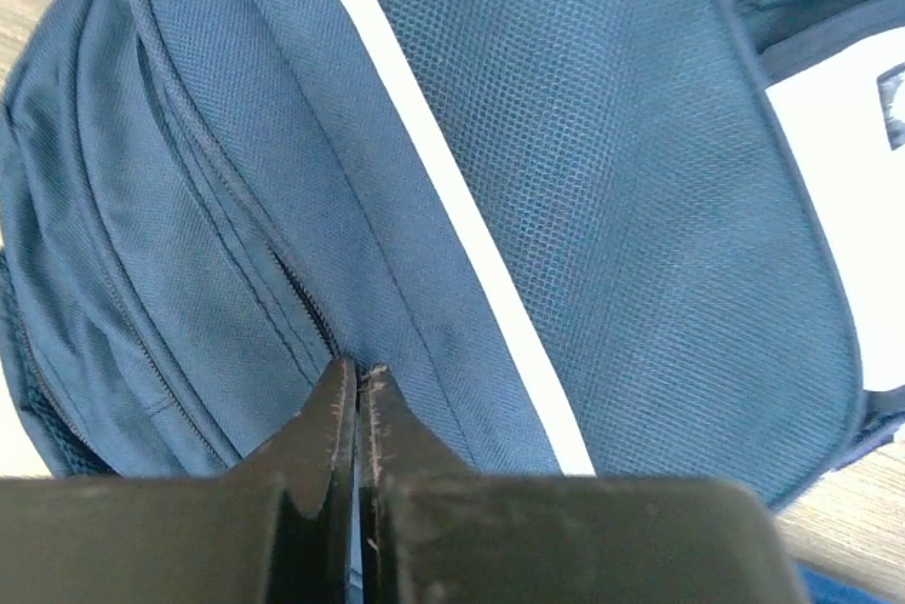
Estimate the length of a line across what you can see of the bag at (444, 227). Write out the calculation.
Physical span ≈ 25.3 cm
Endpoints: (2, 227), (820, 227)
Apparent span = 820 − 2 = 818 px
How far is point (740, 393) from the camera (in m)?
0.189
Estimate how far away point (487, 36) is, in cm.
16.9
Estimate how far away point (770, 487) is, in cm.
19.6
